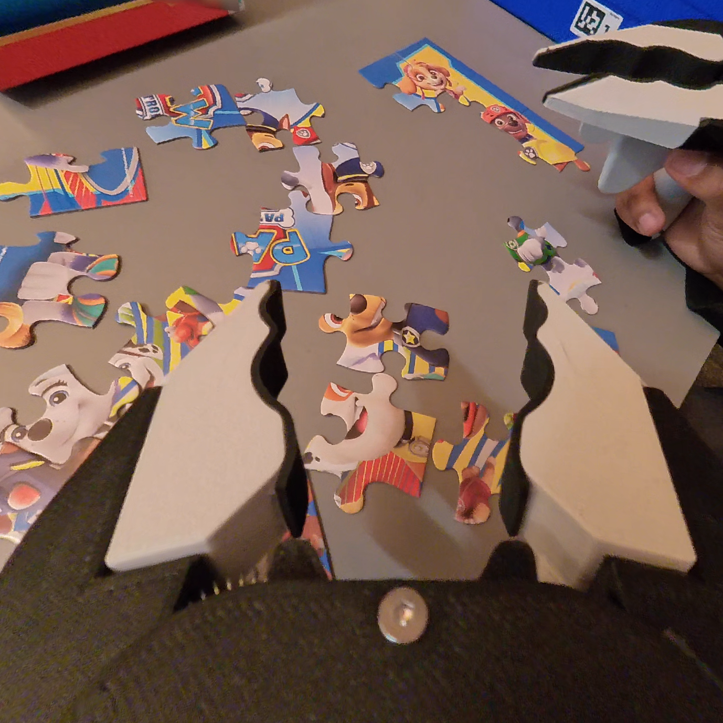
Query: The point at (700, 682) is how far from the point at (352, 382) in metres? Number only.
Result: 0.185
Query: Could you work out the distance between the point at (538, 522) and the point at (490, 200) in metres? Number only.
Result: 0.263
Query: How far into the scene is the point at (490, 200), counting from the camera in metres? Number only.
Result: 0.282
